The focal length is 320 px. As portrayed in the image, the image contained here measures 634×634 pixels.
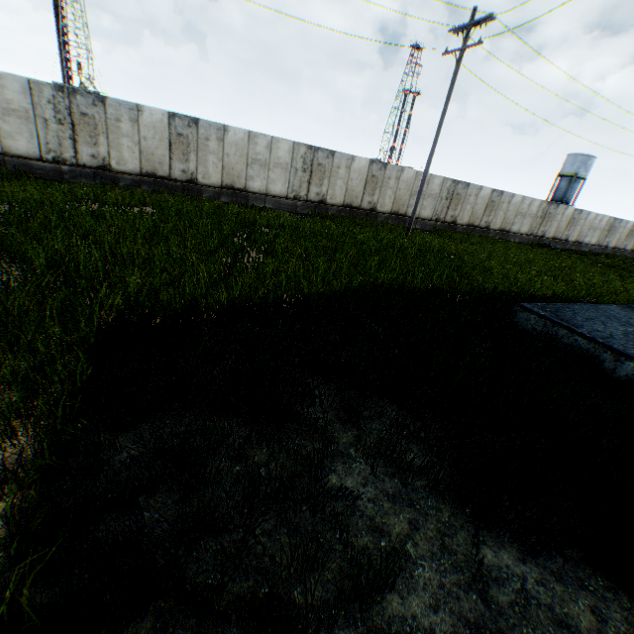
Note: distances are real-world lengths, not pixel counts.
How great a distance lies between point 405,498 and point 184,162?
1721cm

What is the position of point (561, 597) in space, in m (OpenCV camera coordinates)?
(1.92, 2.20, 2.49)

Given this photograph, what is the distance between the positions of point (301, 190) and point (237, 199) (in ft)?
12.3

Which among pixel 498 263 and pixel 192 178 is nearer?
pixel 498 263

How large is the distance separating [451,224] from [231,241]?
19.6m

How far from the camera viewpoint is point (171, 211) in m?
11.2

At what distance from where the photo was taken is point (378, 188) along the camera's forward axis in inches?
794

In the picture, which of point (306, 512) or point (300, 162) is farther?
point (300, 162)

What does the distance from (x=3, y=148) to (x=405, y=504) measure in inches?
745

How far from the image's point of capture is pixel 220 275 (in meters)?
6.40

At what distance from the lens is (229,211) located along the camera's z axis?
44.2 ft

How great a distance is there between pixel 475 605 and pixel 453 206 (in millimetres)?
24740

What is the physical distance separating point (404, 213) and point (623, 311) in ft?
49.0

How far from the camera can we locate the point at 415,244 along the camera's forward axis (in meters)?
14.4

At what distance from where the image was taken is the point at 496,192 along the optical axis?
24.1 meters

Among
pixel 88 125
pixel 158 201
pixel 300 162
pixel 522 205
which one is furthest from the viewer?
pixel 522 205

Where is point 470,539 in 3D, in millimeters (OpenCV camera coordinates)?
(1342, 1950, 2779)

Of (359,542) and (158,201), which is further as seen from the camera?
(158,201)

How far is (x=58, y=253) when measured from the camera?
5883mm

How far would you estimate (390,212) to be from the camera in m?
21.3

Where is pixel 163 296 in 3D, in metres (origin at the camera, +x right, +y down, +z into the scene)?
(-2.48, -0.33, 5.14)

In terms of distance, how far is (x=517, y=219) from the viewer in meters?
26.3

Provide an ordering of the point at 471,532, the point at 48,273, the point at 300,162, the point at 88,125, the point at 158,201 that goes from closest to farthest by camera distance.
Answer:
the point at 471,532
the point at 48,273
the point at 158,201
the point at 88,125
the point at 300,162
